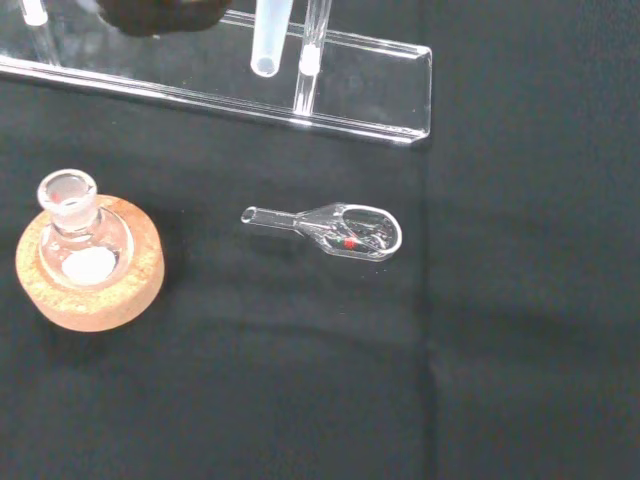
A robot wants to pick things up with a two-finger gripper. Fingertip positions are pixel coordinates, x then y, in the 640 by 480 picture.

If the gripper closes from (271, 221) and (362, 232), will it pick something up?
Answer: No

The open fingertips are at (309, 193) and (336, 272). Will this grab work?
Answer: Yes

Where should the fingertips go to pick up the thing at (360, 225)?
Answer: [[318, 255], [323, 200]]

